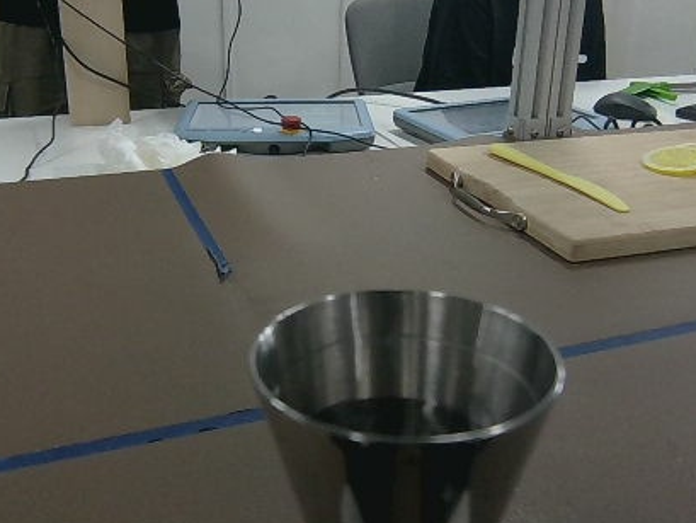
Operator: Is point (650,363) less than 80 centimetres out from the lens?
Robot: yes
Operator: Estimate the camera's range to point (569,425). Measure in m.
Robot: Somewhere near 0.383 metres.
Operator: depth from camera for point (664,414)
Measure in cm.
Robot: It's roughly 39.2 centimetres from the lens.
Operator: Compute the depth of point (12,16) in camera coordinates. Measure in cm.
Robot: It's roughly 153.7 centimetres from the lens.
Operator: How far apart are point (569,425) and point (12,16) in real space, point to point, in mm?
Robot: Somewhere around 1499 millimetres.
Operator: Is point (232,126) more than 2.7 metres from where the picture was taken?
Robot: no
